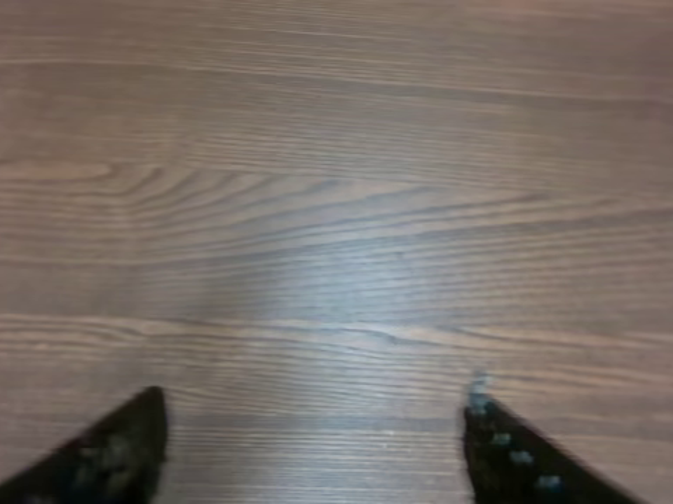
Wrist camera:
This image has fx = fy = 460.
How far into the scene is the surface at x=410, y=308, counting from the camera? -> 37.6 cm
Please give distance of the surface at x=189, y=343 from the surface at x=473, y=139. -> 29.8 cm
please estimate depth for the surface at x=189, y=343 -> 34.8 cm
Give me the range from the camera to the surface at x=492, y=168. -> 40.8 cm
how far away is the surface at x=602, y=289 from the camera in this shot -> 40.2 cm
